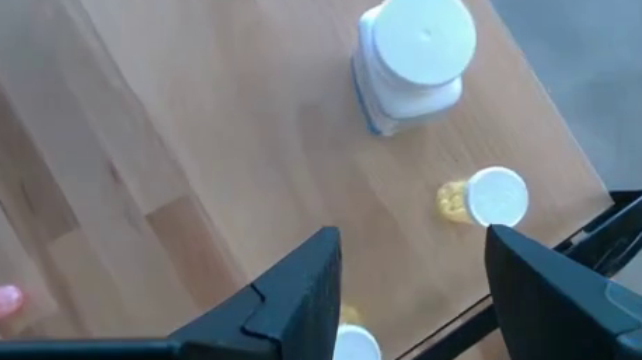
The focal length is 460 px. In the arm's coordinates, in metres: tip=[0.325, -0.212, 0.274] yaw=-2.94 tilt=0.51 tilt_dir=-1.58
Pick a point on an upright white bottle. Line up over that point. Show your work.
Upright white bottle: at (414, 53)
Going straight down, the gripper lands at: (366, 238)
Error right in the picture ≈ 0.008 m
Error up in the picture ≈ 0.069 m
Picture right, in the arm's axes = (cos(yaw), sin(yaw)) = (cos(-2.94), sin(-2.94)) = (-0.980, -0.200)
Picture up, in the arm's axes = (-sin(yaw), cos(yaw)) = (0.200, -0.980)
Move = error right · picture right + error up · picture up = 0.008 · (-0.980, -0.200) + 0.069 · (0.200, -0.980) = (0.006, -0.069) m
New position = tip + move = (0.325, -0.212) + (0.006, -0.069) = (0.331, -0.281) m
Length of the move = √(0.006² + (-0.069)²) = 0.069 m
Lined up before the move (within 0.02 m)? 0.069 ≥ 0.02, so no
